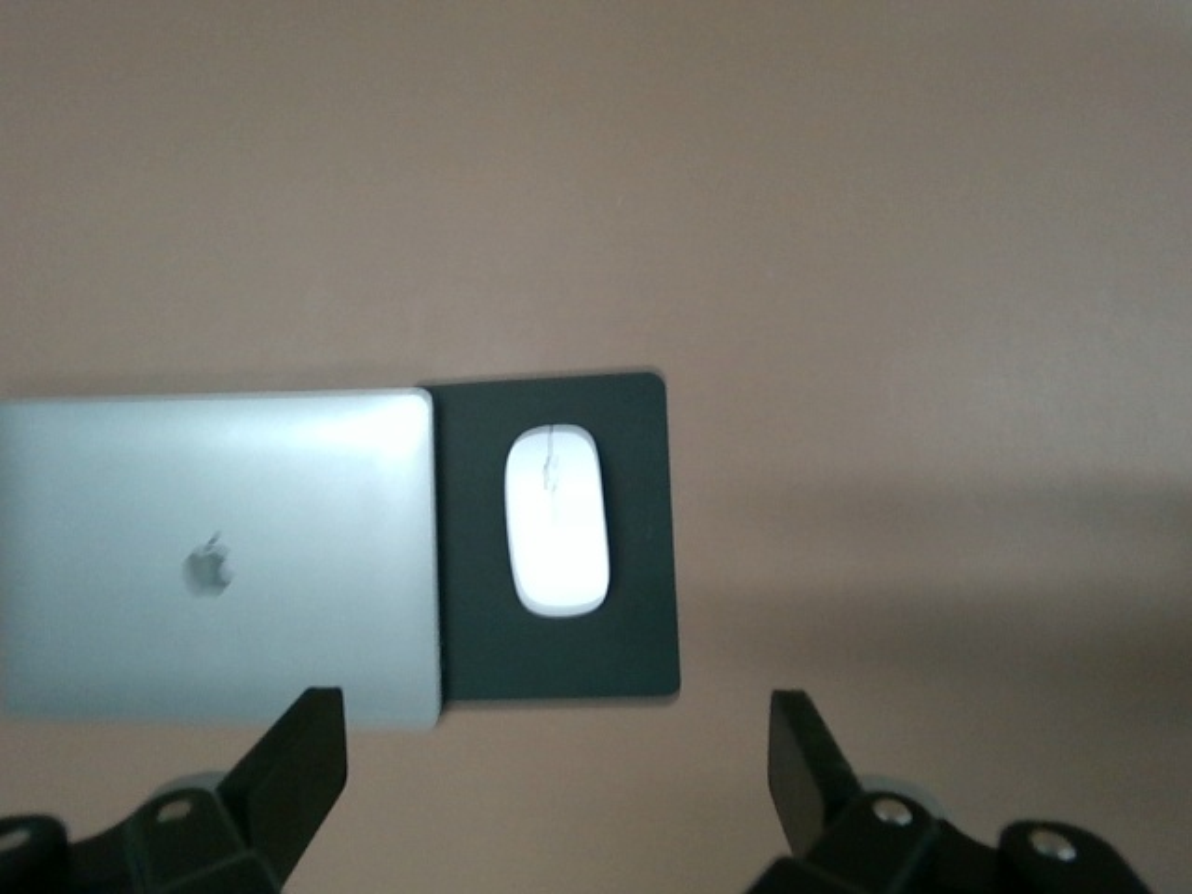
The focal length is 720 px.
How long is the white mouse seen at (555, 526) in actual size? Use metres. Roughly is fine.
close to 0.12 metres
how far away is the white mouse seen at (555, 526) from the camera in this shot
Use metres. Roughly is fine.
The camera is 0.45 metres from the white mouse seen at (555, 526).
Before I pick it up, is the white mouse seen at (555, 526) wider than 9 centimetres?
No.
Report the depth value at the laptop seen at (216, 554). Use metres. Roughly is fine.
It's roughly 0.46 metres from the lens.
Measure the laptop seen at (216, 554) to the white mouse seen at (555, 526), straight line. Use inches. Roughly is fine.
Around 9 inches, point to point.
